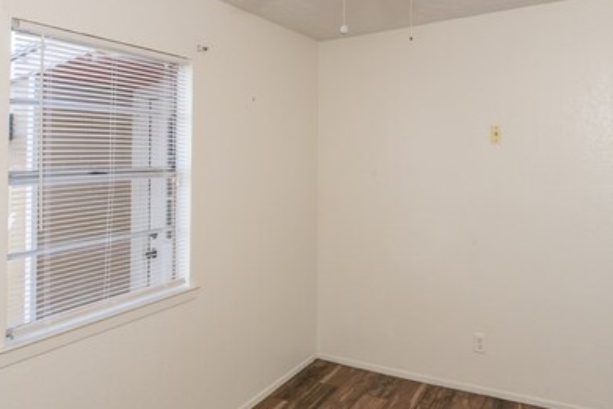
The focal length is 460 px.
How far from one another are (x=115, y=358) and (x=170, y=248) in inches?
23.6

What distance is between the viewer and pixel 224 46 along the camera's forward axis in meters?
2.77

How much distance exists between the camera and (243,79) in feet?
9.53

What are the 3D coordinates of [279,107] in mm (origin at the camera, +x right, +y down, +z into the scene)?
(-164, -661, 3219)

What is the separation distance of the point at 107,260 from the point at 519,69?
2545 millimetres

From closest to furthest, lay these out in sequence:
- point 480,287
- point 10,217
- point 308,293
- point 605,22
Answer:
point 10,217 → point 605,22 → point 480,287 → point 308,293

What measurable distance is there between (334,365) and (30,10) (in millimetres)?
2858

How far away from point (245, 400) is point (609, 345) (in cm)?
224

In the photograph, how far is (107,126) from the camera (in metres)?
2.20

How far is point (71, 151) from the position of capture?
6.72 feet

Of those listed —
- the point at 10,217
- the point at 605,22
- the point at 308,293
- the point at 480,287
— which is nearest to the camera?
the point at 10,217

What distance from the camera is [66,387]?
2010 millimetres

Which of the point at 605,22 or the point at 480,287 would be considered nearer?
the point at 605,22

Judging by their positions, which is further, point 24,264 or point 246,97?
point 246,97

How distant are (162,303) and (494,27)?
2.54 m

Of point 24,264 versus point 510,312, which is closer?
point 24,264

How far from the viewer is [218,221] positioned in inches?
108

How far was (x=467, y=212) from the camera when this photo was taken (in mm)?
2975

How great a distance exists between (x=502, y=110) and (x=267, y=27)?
63.2 inches

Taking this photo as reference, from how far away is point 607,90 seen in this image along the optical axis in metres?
2.49

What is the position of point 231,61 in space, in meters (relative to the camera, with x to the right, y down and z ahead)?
(-0.42, -0.84, 2.81)

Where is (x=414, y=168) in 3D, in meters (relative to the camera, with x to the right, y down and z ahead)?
(0.77, -0.25, 3.19)

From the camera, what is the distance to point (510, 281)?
282 centimetres
